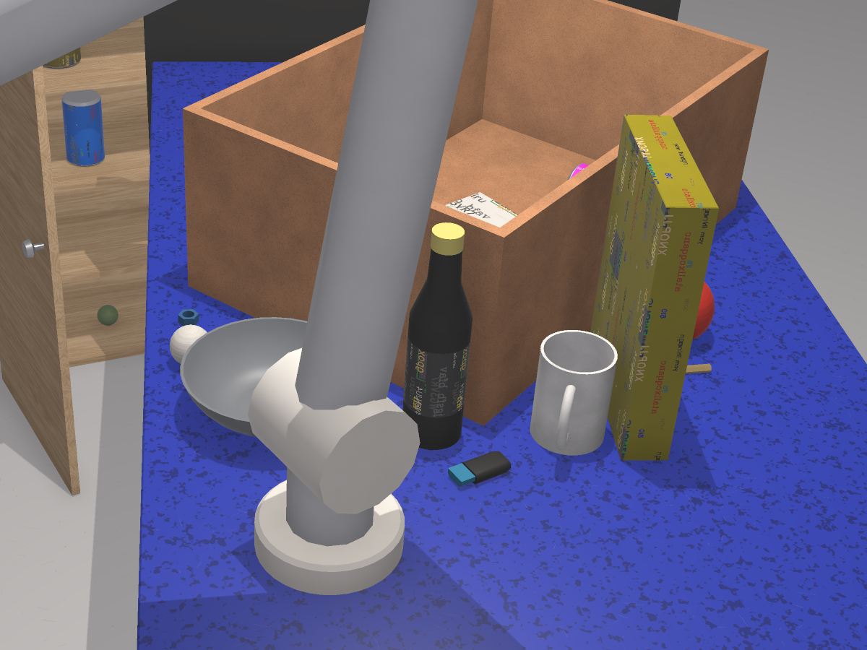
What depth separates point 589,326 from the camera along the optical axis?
62.91 inches

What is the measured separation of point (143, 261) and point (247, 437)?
4.202 feet

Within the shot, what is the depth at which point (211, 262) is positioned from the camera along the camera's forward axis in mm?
1590

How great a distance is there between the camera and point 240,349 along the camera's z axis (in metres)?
1.49

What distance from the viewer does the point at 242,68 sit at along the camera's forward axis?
2.13m

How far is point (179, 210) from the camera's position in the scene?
5.814ft

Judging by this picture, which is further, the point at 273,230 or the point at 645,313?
the point at 273,230

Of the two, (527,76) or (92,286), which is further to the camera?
(92,286)

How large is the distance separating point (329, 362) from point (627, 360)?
1.200 ft

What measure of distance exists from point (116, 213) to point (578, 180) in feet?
5.00

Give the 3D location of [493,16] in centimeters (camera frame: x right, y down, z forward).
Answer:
(8.1, -41.7, 195.1)

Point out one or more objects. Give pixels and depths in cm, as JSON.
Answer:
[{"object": "nut", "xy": [188, 317], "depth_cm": 157.7}, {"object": "plug", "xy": [480, 469], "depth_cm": 137.7}]

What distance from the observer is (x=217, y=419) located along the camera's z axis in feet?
4.49

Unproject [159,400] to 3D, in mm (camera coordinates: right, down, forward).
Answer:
(-276, 76, 1453)

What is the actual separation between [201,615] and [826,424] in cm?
68.0

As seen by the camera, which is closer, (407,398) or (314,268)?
(407,398)

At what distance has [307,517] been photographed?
1.23 meters

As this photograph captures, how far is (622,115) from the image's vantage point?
1900 millimetres
